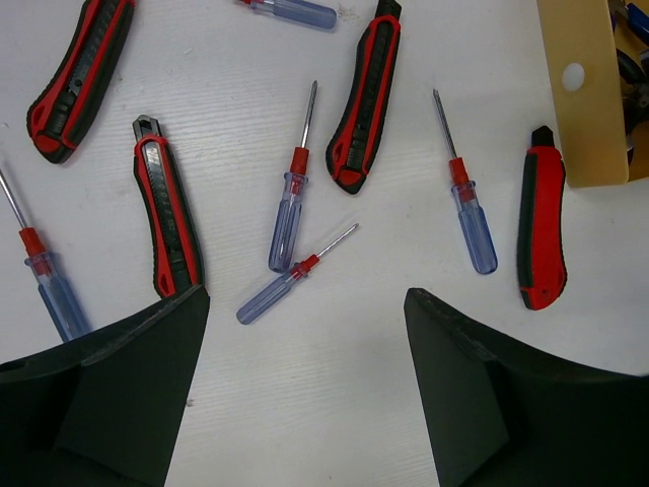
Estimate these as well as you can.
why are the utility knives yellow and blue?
they're actually red and black
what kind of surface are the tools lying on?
They're spread out on a white, flat tabletop.
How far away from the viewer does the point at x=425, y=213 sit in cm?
34.5 cm
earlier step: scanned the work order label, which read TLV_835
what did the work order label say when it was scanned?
it read TLV_835
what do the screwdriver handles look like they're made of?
translucent plastic
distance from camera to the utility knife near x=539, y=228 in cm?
33.7 cm
